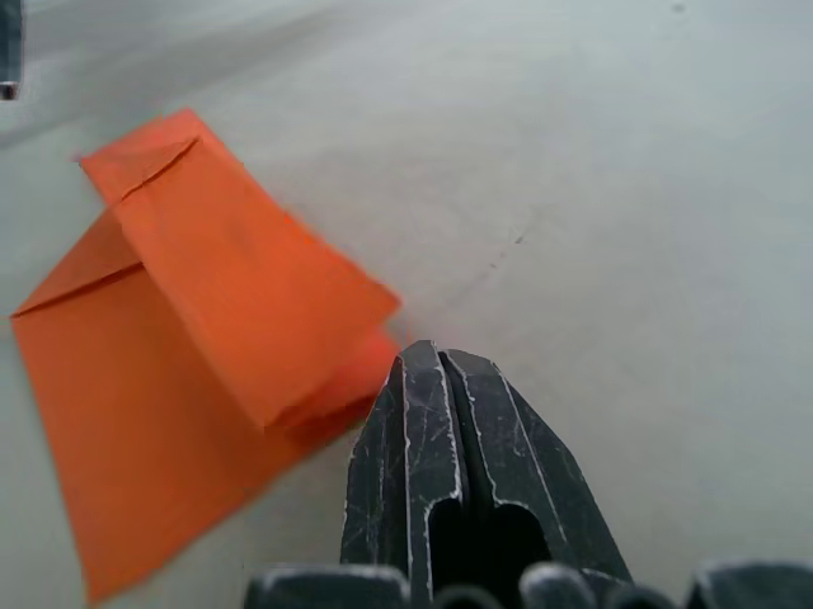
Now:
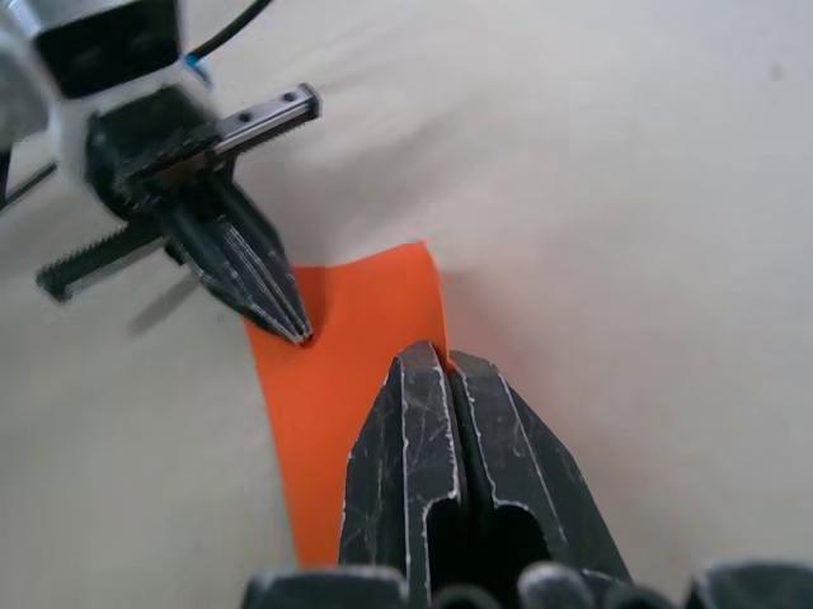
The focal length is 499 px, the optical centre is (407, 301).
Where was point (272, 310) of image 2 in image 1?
moved
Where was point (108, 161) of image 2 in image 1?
out of view
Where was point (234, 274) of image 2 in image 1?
moved
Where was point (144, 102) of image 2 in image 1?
out of view
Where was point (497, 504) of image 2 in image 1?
on the gripper
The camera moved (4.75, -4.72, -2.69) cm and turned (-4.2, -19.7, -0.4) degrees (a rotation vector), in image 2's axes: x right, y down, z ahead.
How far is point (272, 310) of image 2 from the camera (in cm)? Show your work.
In image 1: it moved, so can't triangulate
Depth ≈ 15.6 cm
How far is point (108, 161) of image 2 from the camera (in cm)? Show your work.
In image 1: out of view, so can't triangulate
Depth ≈ 16.3 cm
